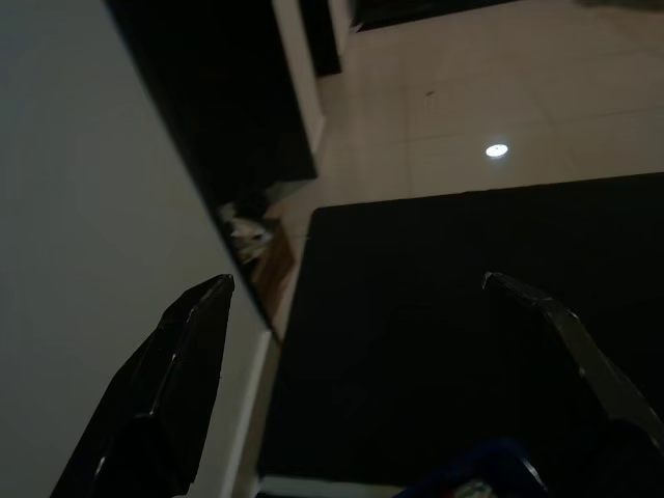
distance from camera to the surface at (268,392):
916 mm
larger camera distance the surface at (86,450) or the surface at (291,310):
the surface at (291,310)
the surface at (232,440) distance from lens:
779 mm
point-to-point distance the surface at (291,310)–the surface at (86,450):
1089 mm
camera depth of the surface at (586,347):
75 mm
the surface at (603,382) depth value:
69 mm
viewer distance to the surface at (169,360):
75 mm
